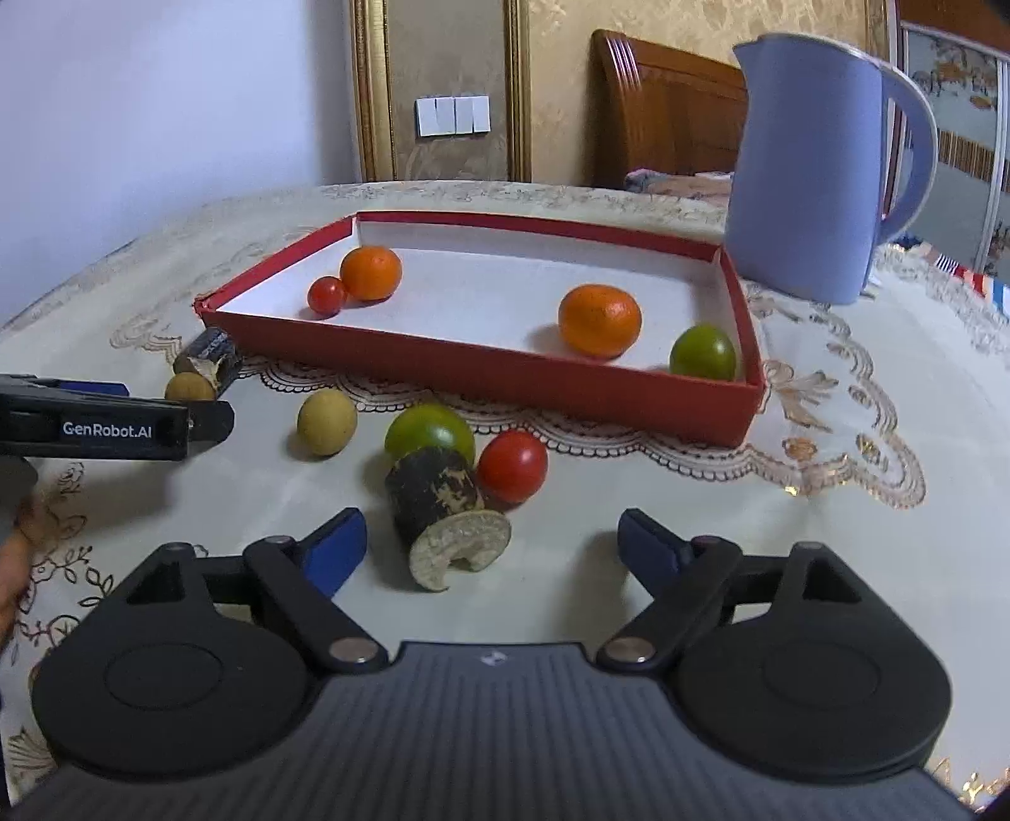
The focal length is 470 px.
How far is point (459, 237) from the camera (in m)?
0.379
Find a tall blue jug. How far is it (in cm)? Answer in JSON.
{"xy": [815, 171], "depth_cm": 28.1}
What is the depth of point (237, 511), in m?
0.170
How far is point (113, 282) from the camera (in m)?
0.438
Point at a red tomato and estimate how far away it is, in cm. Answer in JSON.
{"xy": [513, 466], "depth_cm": 16.7}
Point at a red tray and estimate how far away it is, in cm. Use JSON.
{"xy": [505, 373], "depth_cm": 20.7}
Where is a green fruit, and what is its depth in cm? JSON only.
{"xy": [430, 430], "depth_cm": 17.2}
